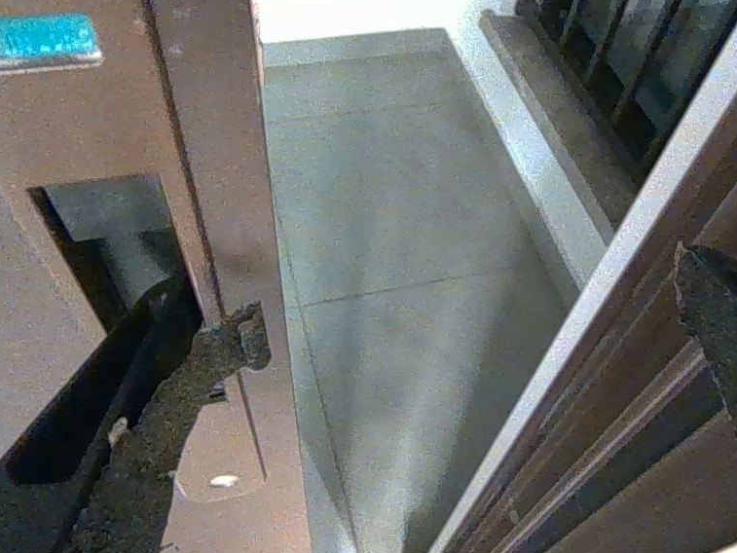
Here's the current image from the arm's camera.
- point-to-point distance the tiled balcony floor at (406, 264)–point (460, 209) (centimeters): 22
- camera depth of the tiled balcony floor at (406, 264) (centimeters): 146
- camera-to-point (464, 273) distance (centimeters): 146
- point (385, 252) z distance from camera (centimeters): 147
